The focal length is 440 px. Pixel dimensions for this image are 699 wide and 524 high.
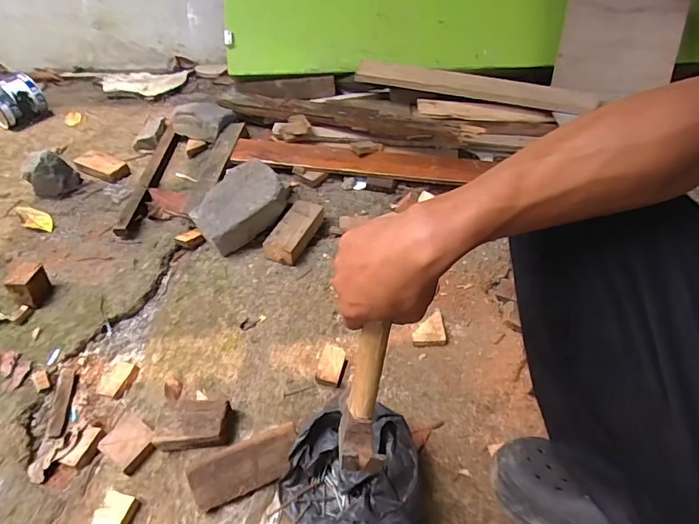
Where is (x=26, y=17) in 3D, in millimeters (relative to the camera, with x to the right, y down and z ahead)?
(-1009, -766, 1389)

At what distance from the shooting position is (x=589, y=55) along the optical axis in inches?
49.44

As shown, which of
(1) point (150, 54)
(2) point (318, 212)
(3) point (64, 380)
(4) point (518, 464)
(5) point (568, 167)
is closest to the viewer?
(5) point (568, 167)

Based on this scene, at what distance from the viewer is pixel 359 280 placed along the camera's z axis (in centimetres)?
34.2

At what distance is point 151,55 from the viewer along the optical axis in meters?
1.424

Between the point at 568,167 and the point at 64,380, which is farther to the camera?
the point at 64,380

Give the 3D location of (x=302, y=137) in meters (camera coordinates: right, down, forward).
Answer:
(-0.115, -0.308, 1.089)

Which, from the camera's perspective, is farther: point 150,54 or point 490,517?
point 150,54

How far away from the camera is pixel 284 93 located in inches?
50.09

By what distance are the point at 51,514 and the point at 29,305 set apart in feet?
1.269

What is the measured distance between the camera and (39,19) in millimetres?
1398

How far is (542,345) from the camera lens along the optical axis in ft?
1.505

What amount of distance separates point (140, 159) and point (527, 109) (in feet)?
3.288

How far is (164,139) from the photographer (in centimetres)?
116.0

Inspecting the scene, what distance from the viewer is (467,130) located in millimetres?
1031

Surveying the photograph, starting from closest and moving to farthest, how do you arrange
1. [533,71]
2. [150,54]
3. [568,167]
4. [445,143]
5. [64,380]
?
[568,167], [64,380], [445,143], [533,71], [150,54]

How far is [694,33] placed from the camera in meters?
1.261

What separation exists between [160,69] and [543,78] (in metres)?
1.195

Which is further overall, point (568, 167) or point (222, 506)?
point (222, 506)

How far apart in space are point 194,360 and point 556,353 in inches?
21.69

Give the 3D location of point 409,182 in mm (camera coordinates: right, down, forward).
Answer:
(140, -187, 1030)

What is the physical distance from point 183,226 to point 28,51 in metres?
1.064

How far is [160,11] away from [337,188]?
87.1 cm
